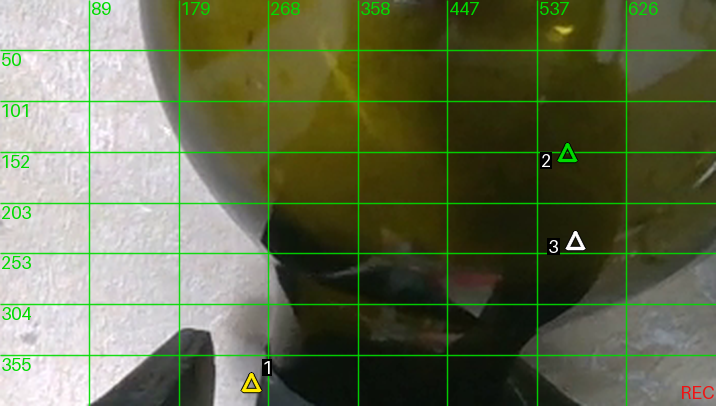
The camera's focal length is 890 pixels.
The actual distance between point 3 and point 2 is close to 10 millimetres.
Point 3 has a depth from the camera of 90 millimetres.
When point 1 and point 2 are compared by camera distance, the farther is point 1.
